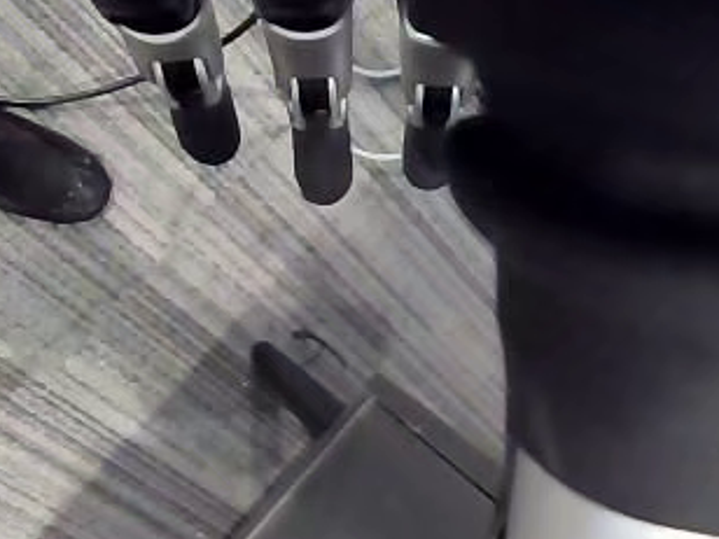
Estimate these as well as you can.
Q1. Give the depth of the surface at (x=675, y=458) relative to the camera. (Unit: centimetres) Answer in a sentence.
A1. The estimated depth of the surface at (x=675, y=458) from the camera is 6.0 centimetres.

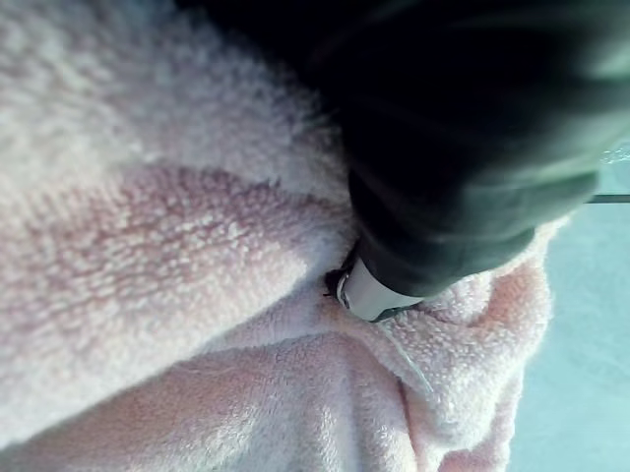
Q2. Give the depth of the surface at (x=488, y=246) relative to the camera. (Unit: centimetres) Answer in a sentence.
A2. The estimated depth of the surface at (x=488, y=246) from the camera is 6.2 centimetres.

